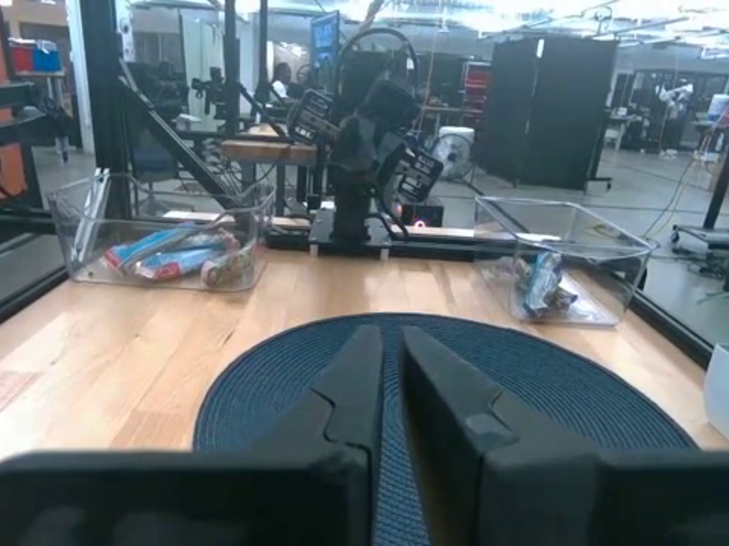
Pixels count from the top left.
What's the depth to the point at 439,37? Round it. approximately 467 centimeters
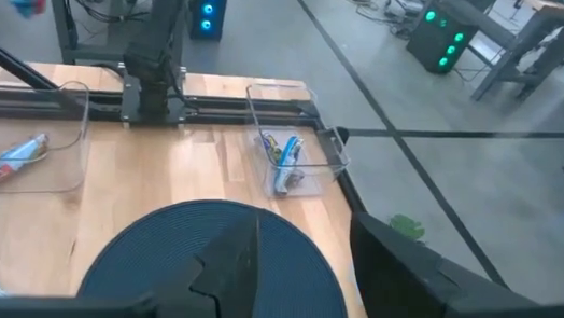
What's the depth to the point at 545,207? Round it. approximately 228 centimeters
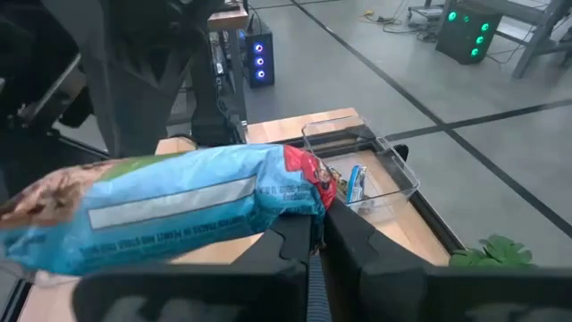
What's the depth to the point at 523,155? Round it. approximately 189 centimeters
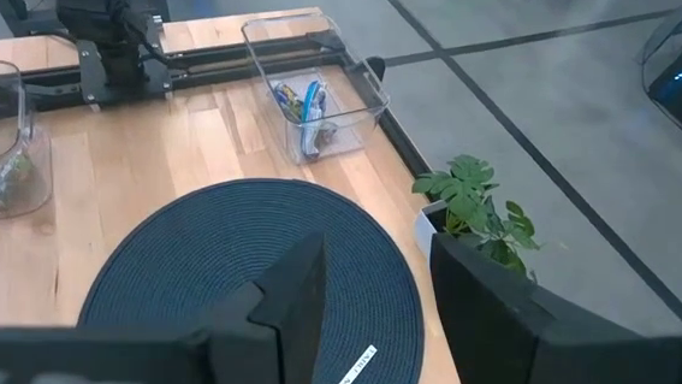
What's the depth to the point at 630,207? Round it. approximately 180 centimeters
